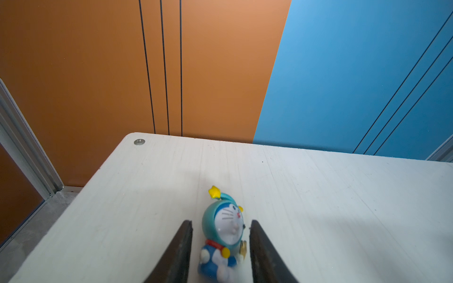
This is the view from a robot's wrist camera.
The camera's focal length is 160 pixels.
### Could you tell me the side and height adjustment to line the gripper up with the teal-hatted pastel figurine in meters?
0.002 meters right / 0.007 meters down.

